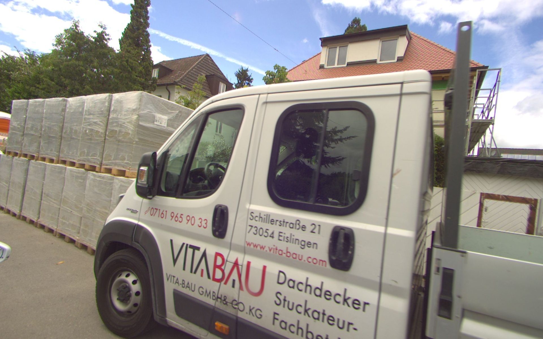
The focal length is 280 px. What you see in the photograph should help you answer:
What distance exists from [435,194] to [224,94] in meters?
1.57

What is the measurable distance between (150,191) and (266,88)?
1150 mm

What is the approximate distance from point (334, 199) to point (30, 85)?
16.3 meters

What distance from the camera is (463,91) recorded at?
4.24 ft

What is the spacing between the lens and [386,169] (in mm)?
1247

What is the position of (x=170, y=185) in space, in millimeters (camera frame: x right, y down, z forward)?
(-868, 66, 2361)

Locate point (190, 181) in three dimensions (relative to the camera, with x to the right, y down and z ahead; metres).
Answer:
(-0.68, 0.03, 2.30)

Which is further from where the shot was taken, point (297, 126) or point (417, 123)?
point (297, 126)

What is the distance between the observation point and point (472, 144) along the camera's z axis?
50.5 inches

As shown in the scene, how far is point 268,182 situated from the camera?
1753 millimetres

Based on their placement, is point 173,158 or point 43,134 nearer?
point 173,158

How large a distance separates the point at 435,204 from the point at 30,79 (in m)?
16.8

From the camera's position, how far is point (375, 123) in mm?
1511

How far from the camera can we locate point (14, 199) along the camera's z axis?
5.92 m

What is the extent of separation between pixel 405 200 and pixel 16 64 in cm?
1899

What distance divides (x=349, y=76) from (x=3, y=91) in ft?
70.9

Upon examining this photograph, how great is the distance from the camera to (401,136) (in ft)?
4.25

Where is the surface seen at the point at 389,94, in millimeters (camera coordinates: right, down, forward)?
(594, -406, 1422)

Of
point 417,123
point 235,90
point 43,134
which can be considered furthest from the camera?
point 43,134

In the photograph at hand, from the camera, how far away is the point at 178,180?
7.52ft

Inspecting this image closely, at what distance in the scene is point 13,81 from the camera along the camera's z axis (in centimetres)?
1399

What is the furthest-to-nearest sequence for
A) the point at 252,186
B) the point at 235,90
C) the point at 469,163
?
the point at 235,90 → the point at 252,186 → the point at 469,163

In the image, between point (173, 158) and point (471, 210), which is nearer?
point (471, 210)
